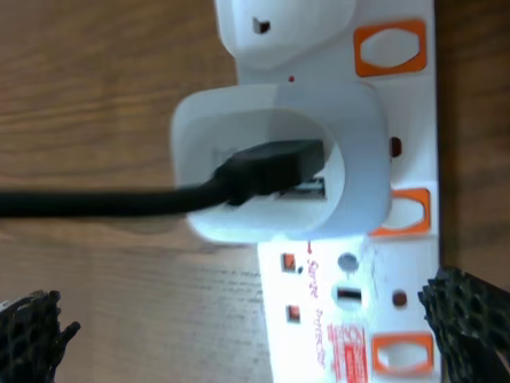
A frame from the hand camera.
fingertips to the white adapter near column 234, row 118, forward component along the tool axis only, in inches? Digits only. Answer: 1.3
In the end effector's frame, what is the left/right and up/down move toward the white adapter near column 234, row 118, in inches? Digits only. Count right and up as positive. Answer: (0.1, 1.6)
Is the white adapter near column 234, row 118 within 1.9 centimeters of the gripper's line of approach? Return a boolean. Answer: False
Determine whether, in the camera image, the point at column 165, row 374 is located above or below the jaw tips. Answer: Below
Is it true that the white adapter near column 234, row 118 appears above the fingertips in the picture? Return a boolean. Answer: True
